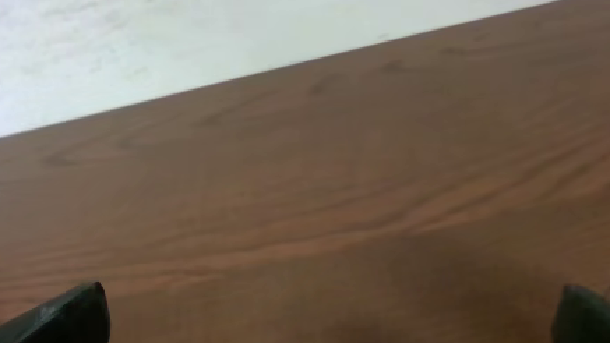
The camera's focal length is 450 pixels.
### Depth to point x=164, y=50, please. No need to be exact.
23 in.

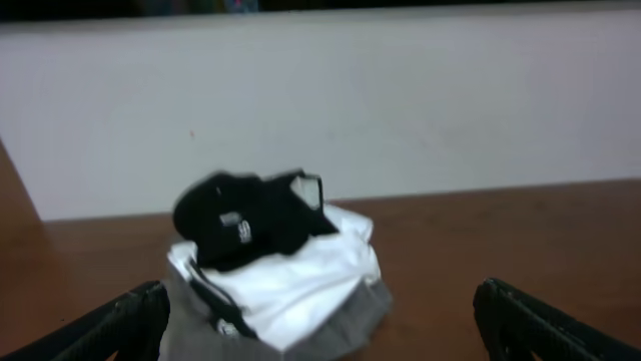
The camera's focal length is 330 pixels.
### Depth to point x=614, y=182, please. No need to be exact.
30 in.

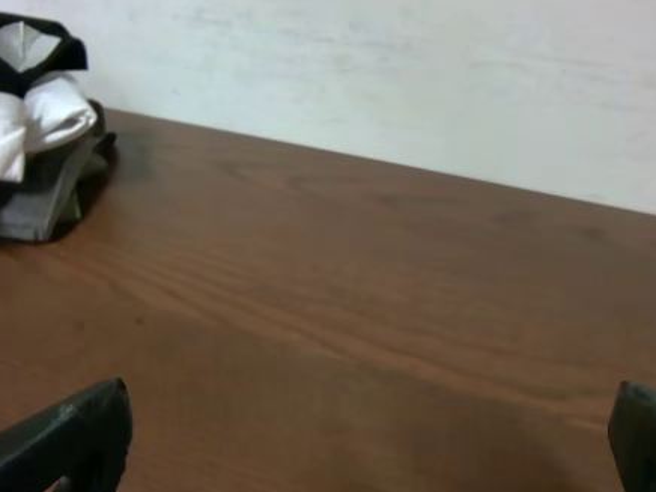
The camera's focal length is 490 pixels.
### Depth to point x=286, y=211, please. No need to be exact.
20 in.

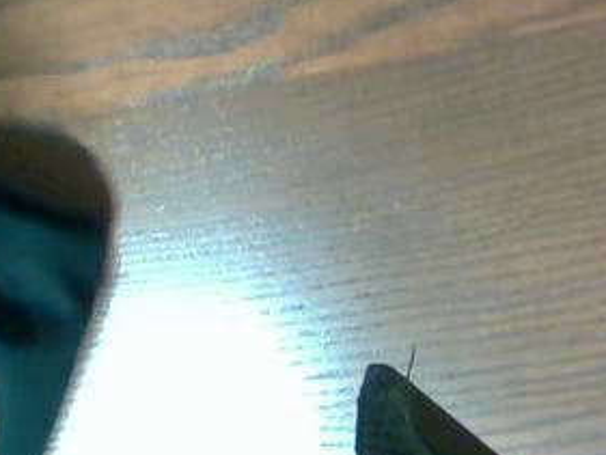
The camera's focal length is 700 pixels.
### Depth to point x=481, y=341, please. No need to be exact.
10 in.

